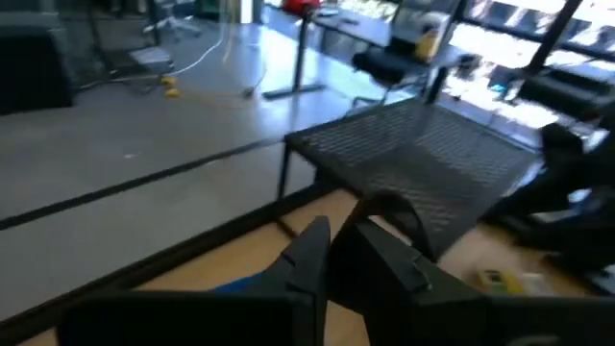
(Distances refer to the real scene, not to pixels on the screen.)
I'd like to know the distance between the spot at column 28, row 81 and the spot at column 49, row 310. A rough figure will do. About 2.5 m
nearer the camera? the spot at column 75, row 106 or the spot at column 461, row 36 The spot at column 75, row 106
Judging by depth only, is the spot at column 28, row 81 nearer to the viewer than the spot at column 79, row 13? Yes
Camera-to-spot at column 49, row 310 range? A rough figure will do. About 0.3 m
depth from camera for the spot at column 138, row 208
A rough figure will do. About 1.6 m
For the log: distance between the spot at column 571, row 101 and the spot at column 461, row 36? A rough figure will do. About 2.3 m
I'd like the distance from the camera to the spot at column 571, row 101. A rough figure will do. About 0.8 m
